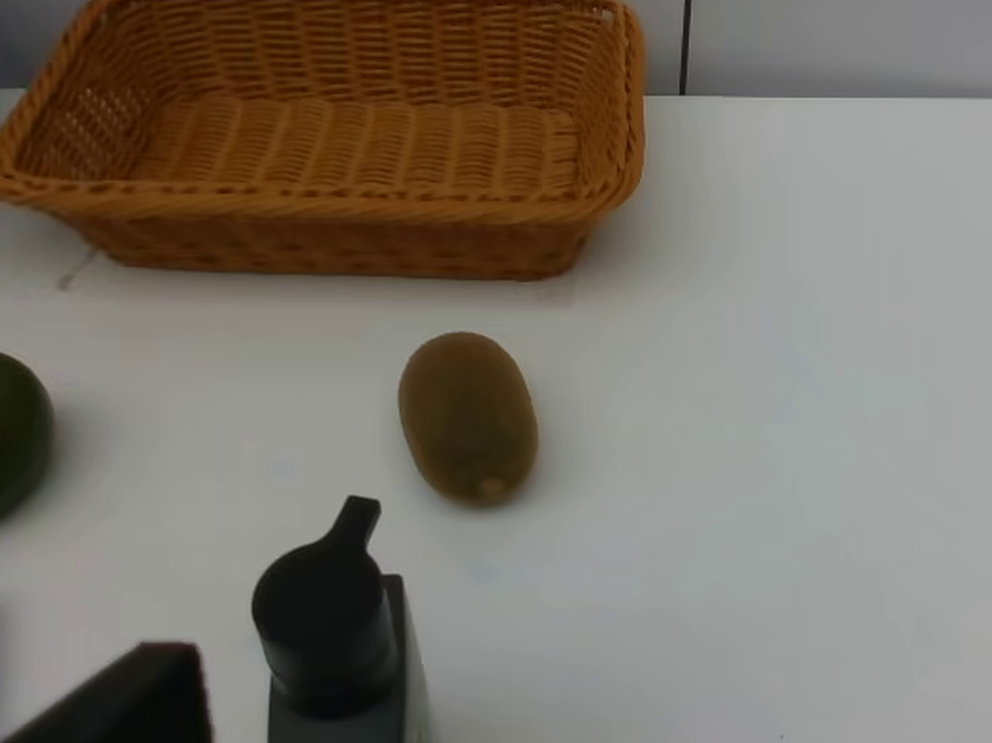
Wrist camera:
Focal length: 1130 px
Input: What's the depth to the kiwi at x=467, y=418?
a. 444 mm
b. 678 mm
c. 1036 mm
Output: a
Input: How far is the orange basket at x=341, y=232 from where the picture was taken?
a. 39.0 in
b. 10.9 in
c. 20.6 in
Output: c
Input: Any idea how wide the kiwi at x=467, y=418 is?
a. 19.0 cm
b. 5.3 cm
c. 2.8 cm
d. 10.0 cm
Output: b
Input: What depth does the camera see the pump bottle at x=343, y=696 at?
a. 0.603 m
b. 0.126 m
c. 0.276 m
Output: c
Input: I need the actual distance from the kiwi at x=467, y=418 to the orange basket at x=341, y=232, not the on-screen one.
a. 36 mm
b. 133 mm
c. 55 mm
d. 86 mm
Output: b
